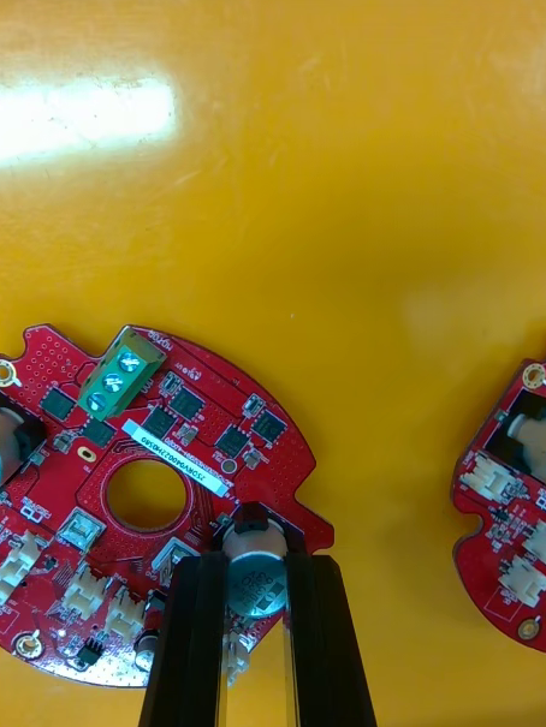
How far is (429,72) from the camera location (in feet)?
0.311

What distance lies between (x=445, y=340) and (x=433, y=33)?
6.5cm

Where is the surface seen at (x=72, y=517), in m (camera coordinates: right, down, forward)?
(-0.047, 0.036, 0.110)

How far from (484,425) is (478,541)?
0.098 ft

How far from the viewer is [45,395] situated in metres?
0.103

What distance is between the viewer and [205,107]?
0.306ft

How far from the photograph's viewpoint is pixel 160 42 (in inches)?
3.50

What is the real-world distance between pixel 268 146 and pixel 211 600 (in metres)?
0.091

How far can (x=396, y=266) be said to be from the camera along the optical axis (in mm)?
107

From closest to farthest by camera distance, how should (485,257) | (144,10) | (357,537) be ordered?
(144,10) → (485,257) → (357,537)

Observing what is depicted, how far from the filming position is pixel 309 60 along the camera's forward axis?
0.092 metres

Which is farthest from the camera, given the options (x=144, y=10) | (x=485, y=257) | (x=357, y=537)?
(x=357, y=537)

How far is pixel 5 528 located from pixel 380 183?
0.375 feet

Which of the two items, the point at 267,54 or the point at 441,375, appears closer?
the point at 267,54

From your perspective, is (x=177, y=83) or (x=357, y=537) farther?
(x=357, y=537)

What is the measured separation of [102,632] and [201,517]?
3.7 centimetres

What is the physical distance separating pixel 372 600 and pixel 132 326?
0.338 feet

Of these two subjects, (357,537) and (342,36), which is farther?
(357,537)

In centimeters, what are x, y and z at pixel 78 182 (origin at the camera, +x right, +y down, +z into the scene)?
(-4.0, -3.8, 9.6)

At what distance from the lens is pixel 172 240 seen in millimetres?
101

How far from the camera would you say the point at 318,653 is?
79 millimetres

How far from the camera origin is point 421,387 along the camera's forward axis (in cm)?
11.8

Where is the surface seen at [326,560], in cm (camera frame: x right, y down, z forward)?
(1.1, 4.2, 10.1)
